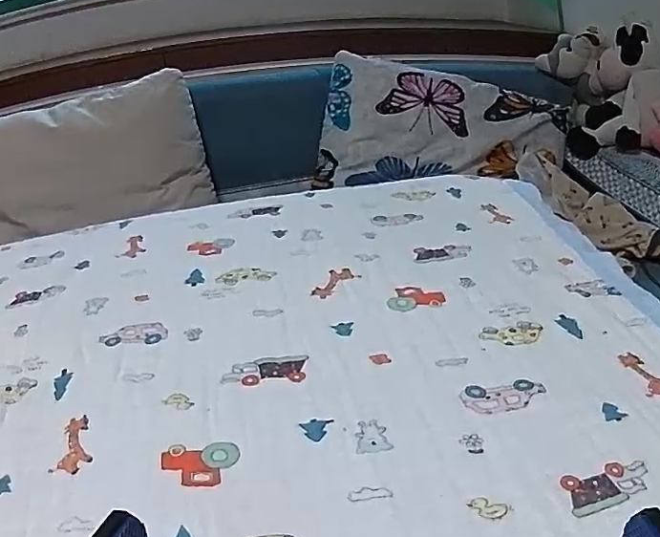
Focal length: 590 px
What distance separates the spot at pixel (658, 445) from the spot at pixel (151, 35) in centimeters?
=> 193.4 centimetres.
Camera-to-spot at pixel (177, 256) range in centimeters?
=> 54.6 centimetres.
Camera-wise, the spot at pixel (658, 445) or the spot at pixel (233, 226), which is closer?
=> The spot at pixel (658, 445).
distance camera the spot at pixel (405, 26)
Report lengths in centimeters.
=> 166.0 centimetres.
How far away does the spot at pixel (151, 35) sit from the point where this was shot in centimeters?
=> 181.4 centimetres.
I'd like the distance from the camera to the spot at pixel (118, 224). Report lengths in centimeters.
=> 63.9 centimetres.
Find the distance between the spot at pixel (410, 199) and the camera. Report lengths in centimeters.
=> 64.8 centimetres.
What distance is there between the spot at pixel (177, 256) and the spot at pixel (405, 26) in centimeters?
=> 137.4 centimetres.
